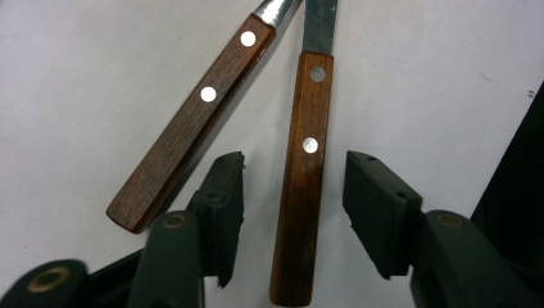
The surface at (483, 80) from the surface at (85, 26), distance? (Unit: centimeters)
17.2 centimeters.
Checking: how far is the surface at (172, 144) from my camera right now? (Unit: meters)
0.108 meters.
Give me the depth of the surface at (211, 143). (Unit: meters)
0.116 meters.
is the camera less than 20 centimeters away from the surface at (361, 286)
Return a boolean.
True
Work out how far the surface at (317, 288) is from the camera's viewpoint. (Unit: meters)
0.113 meters.
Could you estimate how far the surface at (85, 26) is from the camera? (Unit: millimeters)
120 millimeters.
